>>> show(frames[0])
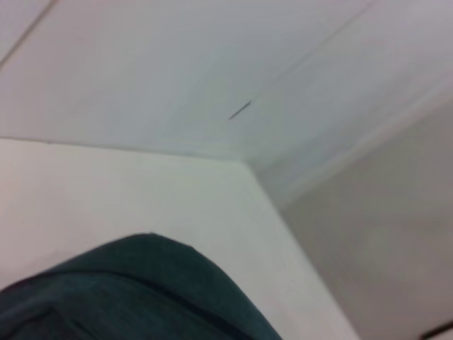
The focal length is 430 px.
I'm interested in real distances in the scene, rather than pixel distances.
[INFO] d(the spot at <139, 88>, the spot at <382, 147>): 1.36 meters
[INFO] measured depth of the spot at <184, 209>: 0.64 meters
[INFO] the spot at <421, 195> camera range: 1.61 meters
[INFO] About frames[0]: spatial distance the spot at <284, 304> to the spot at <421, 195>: 1.11 meters
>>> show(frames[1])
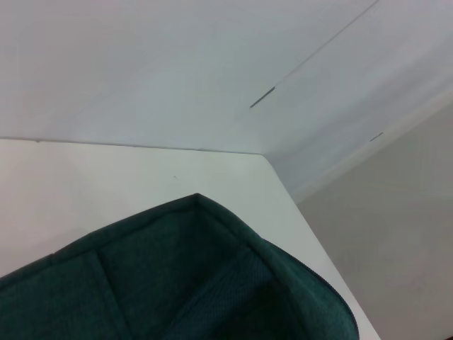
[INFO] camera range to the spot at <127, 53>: 0.36 meters
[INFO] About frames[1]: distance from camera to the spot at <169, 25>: 0.36 meters
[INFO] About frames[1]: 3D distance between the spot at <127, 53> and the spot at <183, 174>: 0.23 meters
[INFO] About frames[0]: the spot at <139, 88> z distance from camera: 0.49 meters
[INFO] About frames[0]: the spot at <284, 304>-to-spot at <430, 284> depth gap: 0.91 meters
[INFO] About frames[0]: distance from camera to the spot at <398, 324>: 1.67 meters
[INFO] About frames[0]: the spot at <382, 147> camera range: 1.65 meters
